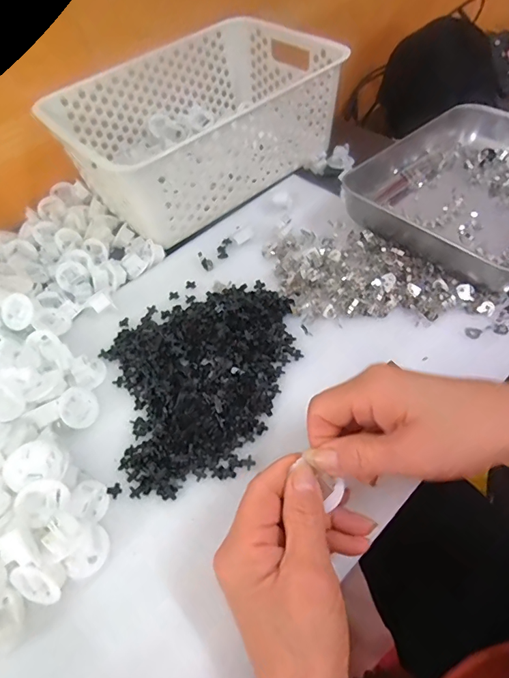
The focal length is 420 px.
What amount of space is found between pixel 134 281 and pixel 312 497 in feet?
0.952

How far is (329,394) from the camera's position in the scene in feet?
0.809

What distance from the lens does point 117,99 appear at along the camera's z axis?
1.698ft

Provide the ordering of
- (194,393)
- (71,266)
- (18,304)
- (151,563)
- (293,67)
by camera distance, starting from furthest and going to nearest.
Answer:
(293,67) → (71,266) → (18,304) → (194,393) → (151,563)

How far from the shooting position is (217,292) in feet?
1.338

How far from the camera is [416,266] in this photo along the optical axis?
396 mm

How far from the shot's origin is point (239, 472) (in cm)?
30.5

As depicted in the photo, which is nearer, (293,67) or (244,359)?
(244,359)

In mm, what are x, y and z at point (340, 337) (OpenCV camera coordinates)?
(74, -1, 365)

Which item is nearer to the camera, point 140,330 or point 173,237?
point 140,330

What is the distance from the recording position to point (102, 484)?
30.8cm

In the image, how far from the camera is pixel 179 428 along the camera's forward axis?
31.8cm

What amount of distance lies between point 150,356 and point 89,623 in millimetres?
191

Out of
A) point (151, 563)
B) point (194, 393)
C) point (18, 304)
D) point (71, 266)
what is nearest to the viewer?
point (151, 563)

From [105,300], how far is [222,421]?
0.170m

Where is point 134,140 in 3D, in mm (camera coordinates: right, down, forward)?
(-158, -261, 554)

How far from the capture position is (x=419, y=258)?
40.0cm

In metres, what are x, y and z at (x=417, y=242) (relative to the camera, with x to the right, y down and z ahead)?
(0.150, -0.088, 0.387)

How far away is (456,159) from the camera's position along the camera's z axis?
0.511m

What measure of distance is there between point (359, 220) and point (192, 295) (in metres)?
0.187

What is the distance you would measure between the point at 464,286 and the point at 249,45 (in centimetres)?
44.5

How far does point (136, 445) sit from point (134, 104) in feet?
1.438

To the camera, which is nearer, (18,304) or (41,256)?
(18,304)
